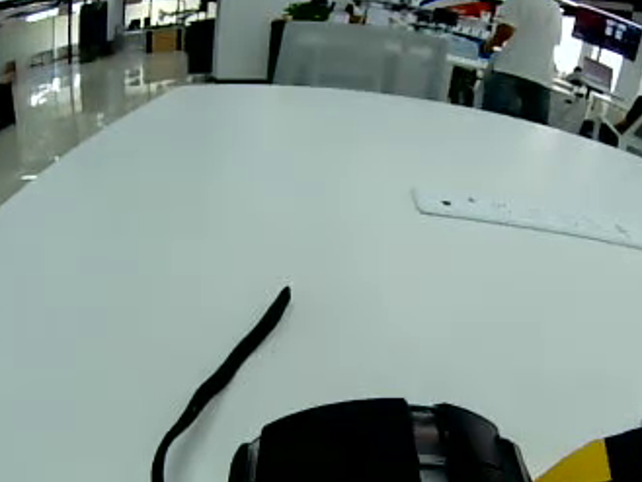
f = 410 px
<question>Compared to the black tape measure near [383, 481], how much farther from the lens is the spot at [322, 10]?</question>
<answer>3.410 m.</answer>
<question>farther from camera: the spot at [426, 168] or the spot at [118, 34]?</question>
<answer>The spot at [118, 34].</answer>
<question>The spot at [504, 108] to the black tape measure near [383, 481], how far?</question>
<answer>3.256 m.</answer>
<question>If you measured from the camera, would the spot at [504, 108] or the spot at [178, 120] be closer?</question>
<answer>The spot at [178, 120].</answer>
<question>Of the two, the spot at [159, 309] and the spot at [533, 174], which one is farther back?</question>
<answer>The spot at [533, 174].</answer>
